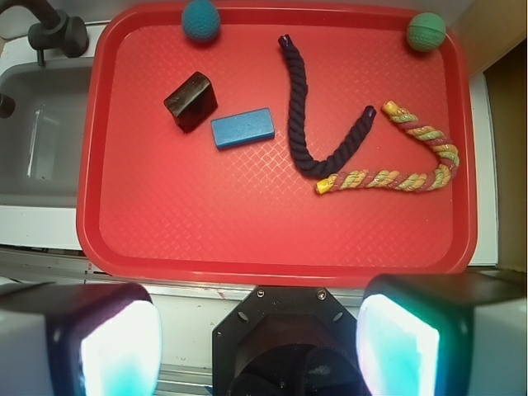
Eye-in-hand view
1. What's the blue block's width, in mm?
32
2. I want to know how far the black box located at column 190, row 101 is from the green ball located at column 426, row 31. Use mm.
260
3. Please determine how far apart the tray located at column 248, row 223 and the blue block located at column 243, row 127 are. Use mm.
101
